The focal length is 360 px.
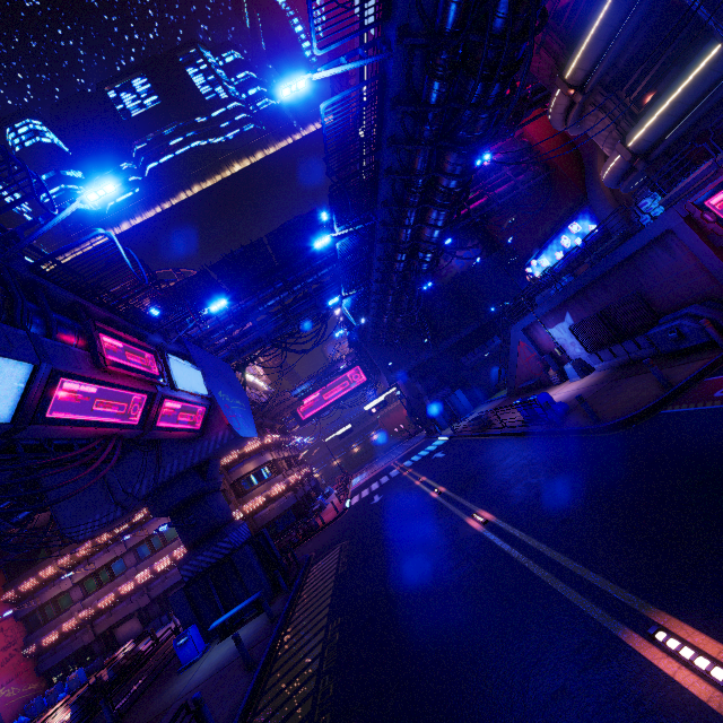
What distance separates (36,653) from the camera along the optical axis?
29766mm

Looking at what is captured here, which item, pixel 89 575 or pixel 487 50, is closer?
pixel 487 50

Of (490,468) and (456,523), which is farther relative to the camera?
(490,468)

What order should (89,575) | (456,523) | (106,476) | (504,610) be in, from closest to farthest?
(504,610), (456,523), (106,476), (89,575)

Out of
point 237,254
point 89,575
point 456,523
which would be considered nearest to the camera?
point 456,523

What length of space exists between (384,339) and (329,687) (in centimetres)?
3093

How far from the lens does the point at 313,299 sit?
95.1 ft

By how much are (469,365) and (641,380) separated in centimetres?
2572

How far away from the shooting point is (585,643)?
510 centimetres

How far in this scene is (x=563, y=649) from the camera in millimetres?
5238

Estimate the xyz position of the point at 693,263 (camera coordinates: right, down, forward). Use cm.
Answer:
(1184, -349, 1291)

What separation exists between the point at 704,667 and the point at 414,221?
1704cm

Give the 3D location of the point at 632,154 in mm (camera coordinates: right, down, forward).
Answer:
(12934, -9910, 17281)

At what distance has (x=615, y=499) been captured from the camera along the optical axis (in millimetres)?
7891

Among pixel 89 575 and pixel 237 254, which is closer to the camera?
pixel 237 254

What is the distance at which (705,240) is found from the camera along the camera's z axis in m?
12.0

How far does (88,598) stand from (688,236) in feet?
150

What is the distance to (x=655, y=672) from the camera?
13.8 feet

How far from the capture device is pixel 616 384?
15.1 metres

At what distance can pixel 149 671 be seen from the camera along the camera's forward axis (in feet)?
63.4

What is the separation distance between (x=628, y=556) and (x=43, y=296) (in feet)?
48.5

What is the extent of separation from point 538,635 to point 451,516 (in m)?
7.52

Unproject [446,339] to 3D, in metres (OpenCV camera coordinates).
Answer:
(9.74, -2.52, 41.28)
